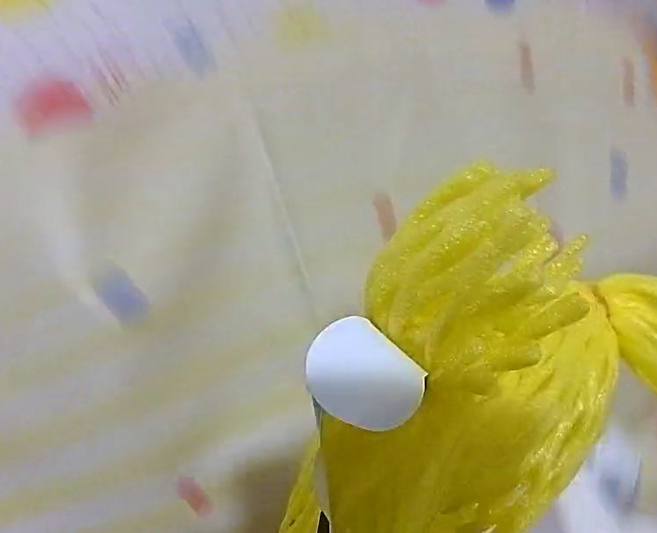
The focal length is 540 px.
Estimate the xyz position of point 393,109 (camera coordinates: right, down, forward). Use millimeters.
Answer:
(32, -82, 270)

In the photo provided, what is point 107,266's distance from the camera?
0.21 meters

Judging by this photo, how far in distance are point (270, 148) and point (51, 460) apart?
0.17m

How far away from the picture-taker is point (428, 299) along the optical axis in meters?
0.11

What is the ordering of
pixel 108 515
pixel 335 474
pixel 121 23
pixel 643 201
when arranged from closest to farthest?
pixel 335 474 → pixel 108 515 → pixel 643 201 → pixel 121 23

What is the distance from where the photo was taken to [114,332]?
212 millimetres

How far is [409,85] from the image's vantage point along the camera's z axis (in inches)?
10.84

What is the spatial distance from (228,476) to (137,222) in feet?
0.39

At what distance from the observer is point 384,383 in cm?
9.8

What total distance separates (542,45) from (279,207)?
204 mm

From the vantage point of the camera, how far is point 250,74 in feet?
0.84

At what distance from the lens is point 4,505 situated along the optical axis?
0.653ft

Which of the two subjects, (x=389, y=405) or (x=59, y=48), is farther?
(x=59, y=48)

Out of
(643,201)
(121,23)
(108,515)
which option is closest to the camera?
(108,515)

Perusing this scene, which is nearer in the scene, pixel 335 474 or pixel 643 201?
pixel 335 474

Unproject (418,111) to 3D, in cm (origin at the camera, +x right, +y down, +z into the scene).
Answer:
(4.6, -8.3, 27.4)

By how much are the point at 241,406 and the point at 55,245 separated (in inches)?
4.31

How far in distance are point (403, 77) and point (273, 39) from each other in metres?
0.17

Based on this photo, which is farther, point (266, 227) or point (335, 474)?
point (266, 227)

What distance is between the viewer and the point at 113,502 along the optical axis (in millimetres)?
211

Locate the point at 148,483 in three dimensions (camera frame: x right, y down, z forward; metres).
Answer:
(-0.082, 0.092, 0.215)

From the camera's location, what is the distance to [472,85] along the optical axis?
286mm
